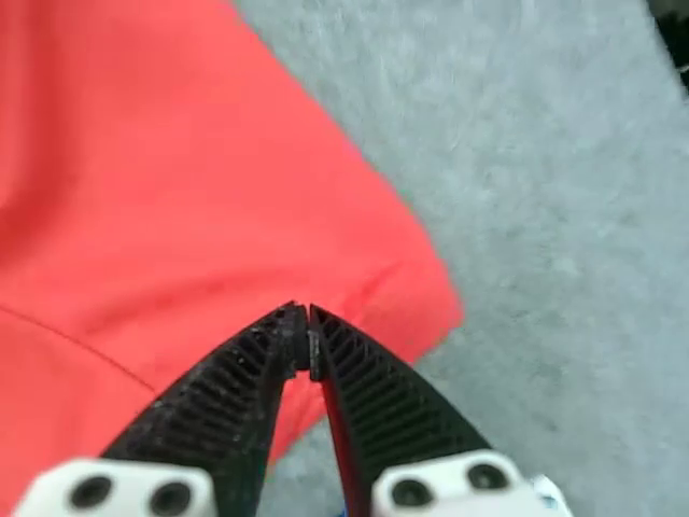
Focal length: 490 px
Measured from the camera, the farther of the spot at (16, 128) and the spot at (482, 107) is the spot at (482, 107).
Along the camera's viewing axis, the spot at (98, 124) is 196 mm out.
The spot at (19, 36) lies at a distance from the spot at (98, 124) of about 42 mm.
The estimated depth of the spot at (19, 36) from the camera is 186 mm.
